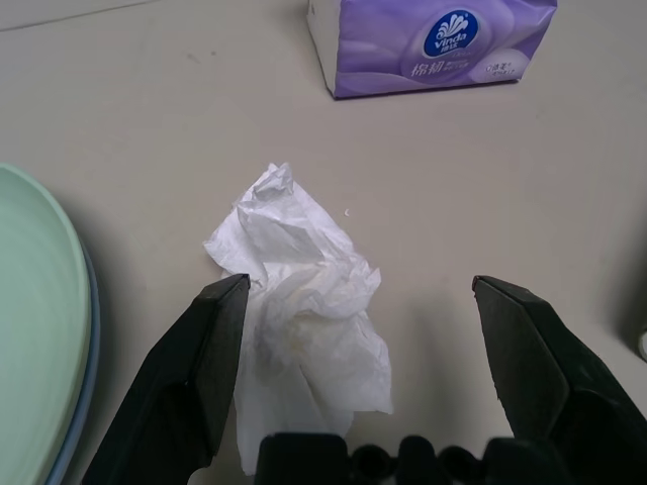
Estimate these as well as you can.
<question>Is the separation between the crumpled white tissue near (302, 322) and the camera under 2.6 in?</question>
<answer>No</answer>
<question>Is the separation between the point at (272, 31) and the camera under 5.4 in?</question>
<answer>No</answer>
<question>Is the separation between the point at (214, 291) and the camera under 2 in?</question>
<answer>No</answer>
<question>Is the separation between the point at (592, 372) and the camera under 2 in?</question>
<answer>No</answer>
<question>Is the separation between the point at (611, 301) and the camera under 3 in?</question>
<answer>No</answer>
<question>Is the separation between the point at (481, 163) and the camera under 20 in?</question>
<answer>Yes</answer>
